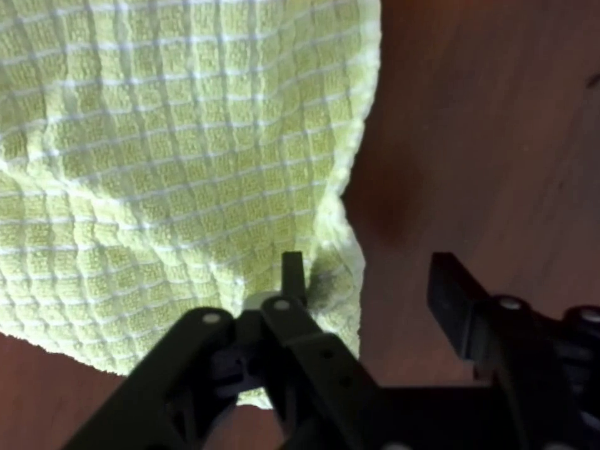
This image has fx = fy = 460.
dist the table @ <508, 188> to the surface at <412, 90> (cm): 6.0
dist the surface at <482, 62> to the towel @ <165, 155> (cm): 12.1
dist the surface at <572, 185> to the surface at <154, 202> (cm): 16.9
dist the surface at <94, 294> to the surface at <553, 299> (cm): 19.7
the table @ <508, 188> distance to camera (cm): 19.4
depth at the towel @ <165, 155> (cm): 15.3
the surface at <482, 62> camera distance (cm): 17.4
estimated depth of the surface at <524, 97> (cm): 18.0
